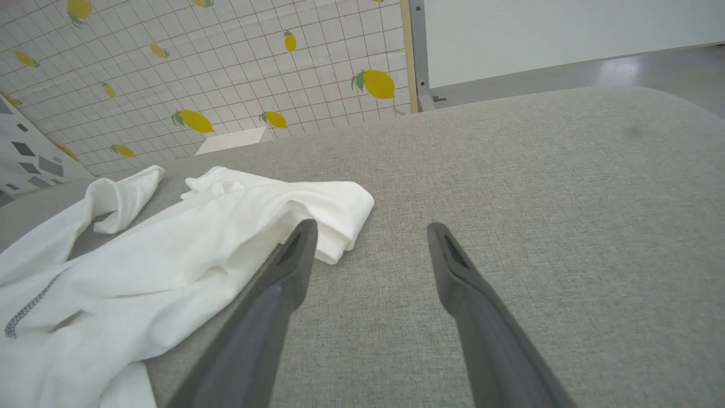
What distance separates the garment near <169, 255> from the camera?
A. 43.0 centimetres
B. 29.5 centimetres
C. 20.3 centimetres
C
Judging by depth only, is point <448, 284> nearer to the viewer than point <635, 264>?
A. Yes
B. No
A
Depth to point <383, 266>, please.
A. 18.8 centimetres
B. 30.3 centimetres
A
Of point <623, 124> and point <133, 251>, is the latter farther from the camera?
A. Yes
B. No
B
